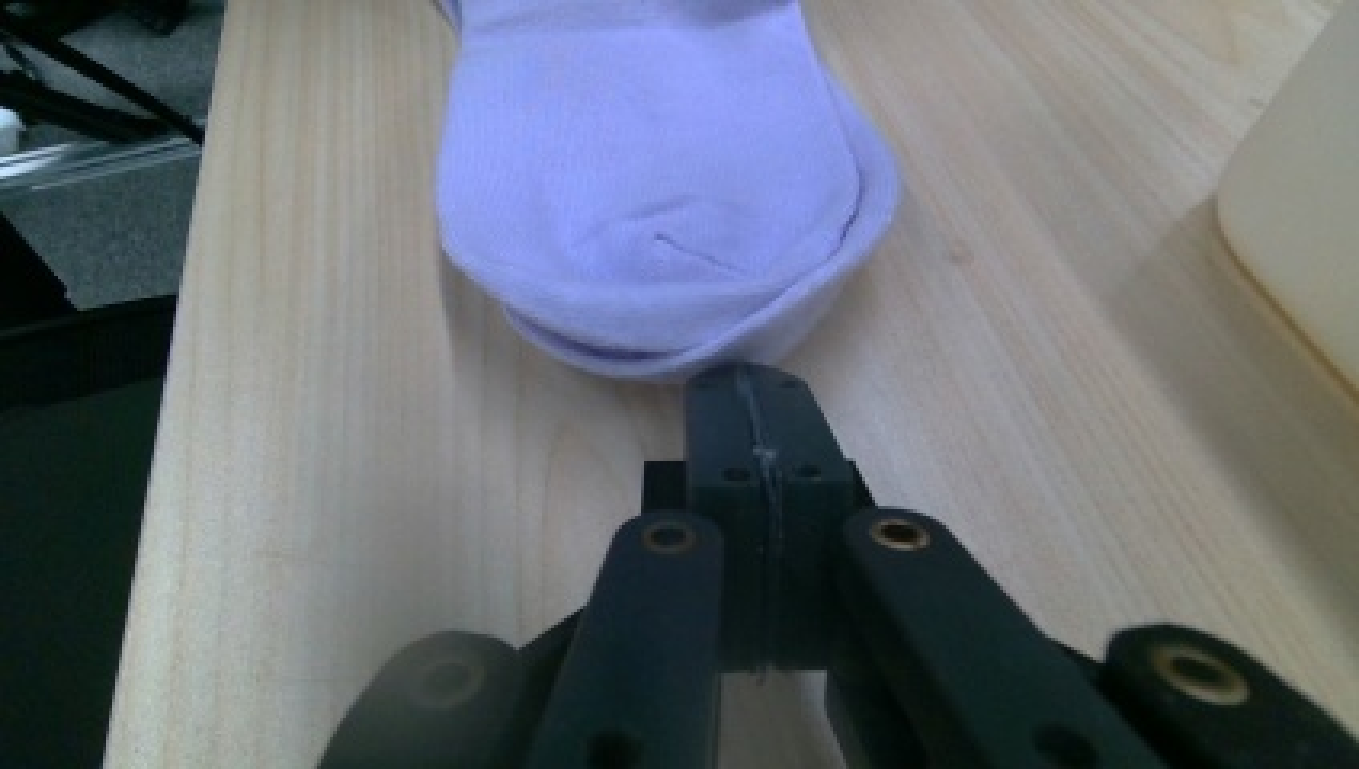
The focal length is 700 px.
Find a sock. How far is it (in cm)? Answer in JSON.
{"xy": [668, 171], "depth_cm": 13.3}
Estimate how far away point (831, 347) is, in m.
0.126
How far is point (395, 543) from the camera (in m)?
0.112
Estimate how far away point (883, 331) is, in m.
0.127
